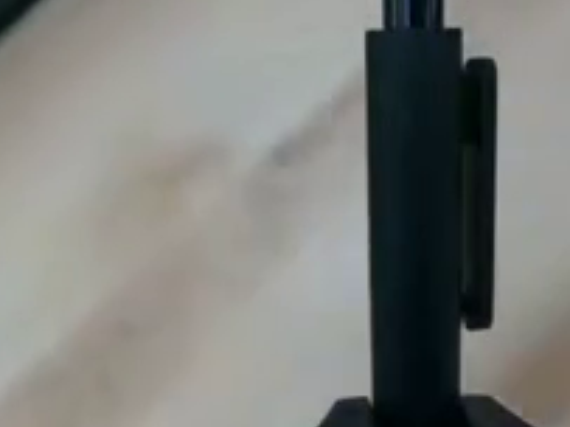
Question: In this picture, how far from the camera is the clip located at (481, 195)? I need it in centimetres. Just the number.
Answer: 9.7

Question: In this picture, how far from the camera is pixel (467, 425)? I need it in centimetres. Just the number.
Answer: 9.6

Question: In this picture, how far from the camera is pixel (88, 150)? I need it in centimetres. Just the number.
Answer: 32.0

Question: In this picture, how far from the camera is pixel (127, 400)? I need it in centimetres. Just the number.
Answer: 31.1

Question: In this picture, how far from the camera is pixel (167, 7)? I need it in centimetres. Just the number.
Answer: 31.9

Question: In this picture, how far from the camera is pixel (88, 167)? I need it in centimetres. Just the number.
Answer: 31.9

